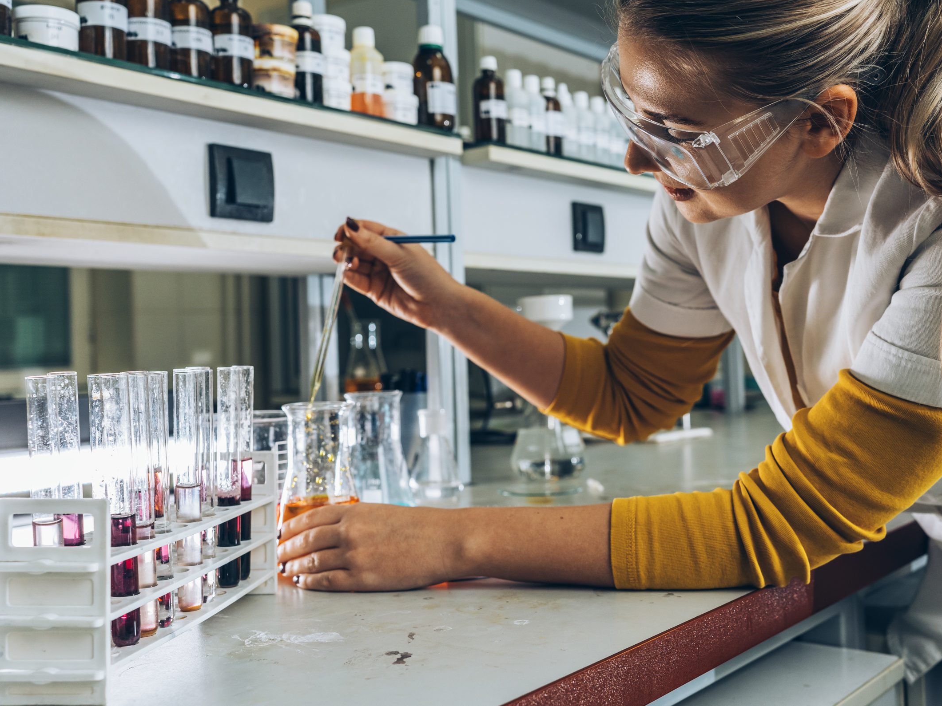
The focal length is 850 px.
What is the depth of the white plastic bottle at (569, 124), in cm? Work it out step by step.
Edges: (565, 83), (572, 157)
Actual size ≈ 15.6 cm
Size in the image = √((572 - 565)² + (157 - 83)²) = 74 px
Depth = focal length × actual size / size in the image = 850 × 15.6 / 74 = 179.2 cm
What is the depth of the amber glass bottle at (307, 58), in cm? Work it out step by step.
Edges: (305, 1), (311, 102)
Actual size ≈ 14.6 cm
Size in the image = √((311 - 305)² + (102 - 1)²) = 101 px
Depth = focal length × actual size / size in the image = 850 × 14.6 / 101 = 122.9 cm
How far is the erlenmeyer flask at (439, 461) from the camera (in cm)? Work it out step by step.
Edges: (433, 408), (436, 503)
Actual size ≈ 14.4 cm
Size in the image = √((436 - 433)² + (503 - 408)²) = 95 px
Depth = focal length × actual size / size in the image = 850 × 14.4 / 95 = 128.8 cm
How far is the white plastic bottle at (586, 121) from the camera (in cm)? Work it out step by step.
Edges: (581, 90), (587, 160)
Actual size ≈ 15.1 cm
Size in the image = √((587 - 581)² + (160 - 90)²) = 70 px
Depth = focal length × actual size / size in the image = 850 × 15.1 / 70 = 183.4 cm
